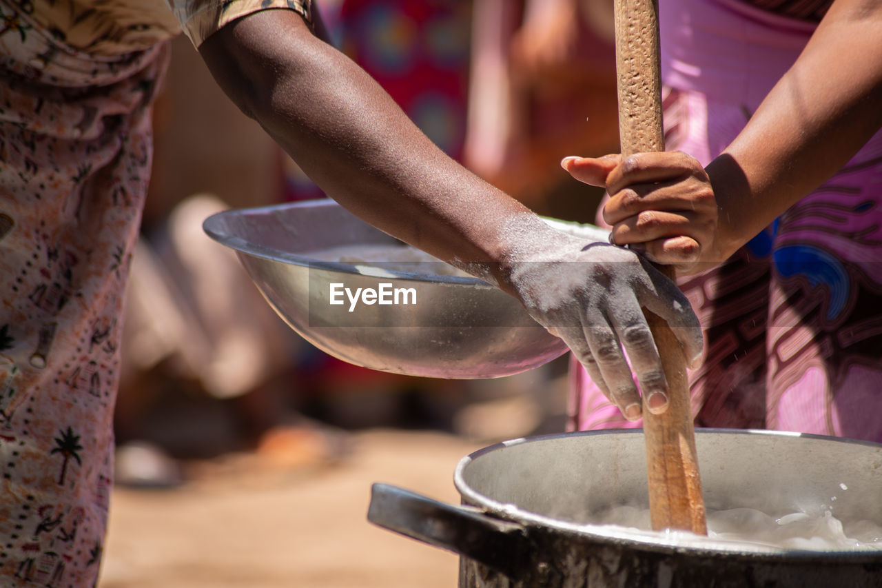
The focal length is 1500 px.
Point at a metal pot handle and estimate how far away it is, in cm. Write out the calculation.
Pixel: (453, 528)
Endpoints: (371, 500), (535, 556)
Size in pixels = √((535 − 371)² + (556 − 500)²) = 173 px
True size ≈ 14.8 cm
Depth = focal length × true size ÷ size in pixels = 1500 × 14.8 ÷ 173 = 128.3 cm
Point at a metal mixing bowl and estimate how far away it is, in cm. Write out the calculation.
Pixel: (380, 330)
Endpoints: (204, 224), (546, 362)
Size in pixels = √((546 − 204)² + (362 − 224)²) = 369 px
True size ≈ 38.0 cm
Depth = focal length × true size ÷ size in pixels = 1500 × 38.0 ÷ 369 = 154.5 cm
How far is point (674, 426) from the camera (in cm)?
139.4
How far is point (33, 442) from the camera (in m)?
1.613
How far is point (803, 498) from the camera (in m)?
1.535
